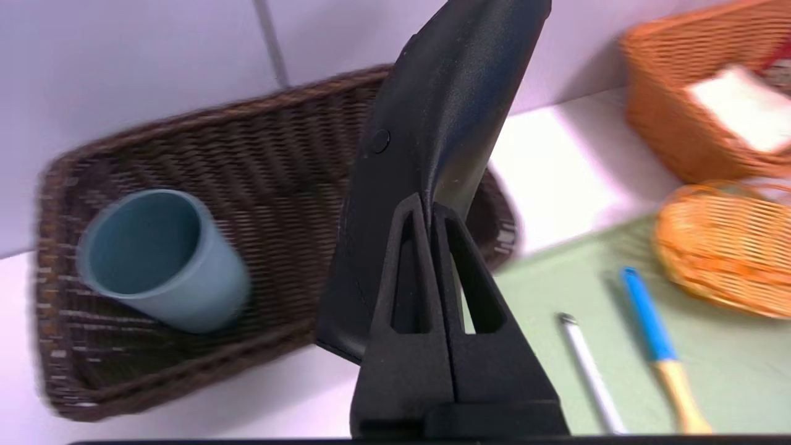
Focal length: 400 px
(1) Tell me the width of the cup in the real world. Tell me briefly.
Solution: Roughly 3.0 inches.
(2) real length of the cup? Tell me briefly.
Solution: close to 4.7 inches
